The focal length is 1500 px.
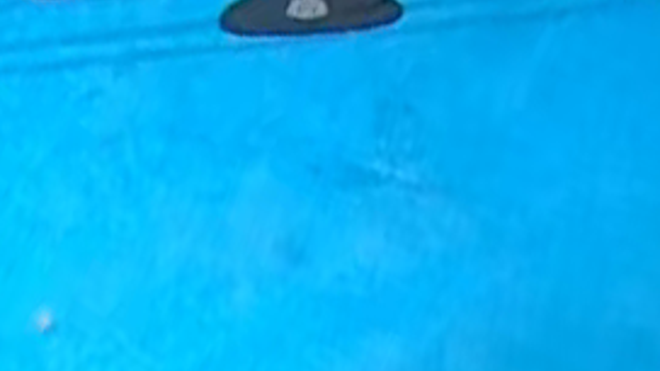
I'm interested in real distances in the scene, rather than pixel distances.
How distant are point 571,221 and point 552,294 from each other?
42 mm

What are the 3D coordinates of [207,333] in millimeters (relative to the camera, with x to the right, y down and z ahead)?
(-39, 47, 474)

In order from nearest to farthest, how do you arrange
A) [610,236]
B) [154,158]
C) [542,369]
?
[542,369]
[610,236]
[154,158]

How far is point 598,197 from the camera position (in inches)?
20.04

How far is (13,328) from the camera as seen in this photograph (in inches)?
19.19

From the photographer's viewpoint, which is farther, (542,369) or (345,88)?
(345,88)

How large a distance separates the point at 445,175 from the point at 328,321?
88mm

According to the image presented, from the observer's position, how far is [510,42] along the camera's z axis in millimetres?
609

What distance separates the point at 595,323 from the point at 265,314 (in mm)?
105

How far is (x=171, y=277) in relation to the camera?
49.9 centimetres

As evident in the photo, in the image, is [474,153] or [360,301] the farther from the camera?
[474,153]

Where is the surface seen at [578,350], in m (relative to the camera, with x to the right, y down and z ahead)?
(0.075, 0.049, 0.449)

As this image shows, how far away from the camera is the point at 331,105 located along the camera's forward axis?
0.578m

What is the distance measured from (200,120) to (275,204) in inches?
2.33

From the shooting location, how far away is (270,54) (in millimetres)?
615

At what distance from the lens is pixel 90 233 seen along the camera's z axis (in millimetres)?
520

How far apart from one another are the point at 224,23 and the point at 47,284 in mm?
180

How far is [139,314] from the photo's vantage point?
19.03 inches

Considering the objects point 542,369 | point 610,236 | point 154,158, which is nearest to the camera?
point 542,369

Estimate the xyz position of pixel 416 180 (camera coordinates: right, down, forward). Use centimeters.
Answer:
(3.1, -0.2, 53.0)

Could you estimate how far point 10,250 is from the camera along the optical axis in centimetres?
52.4

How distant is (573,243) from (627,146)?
5.2 centimetres

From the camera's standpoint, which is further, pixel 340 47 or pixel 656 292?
pixel 340 47
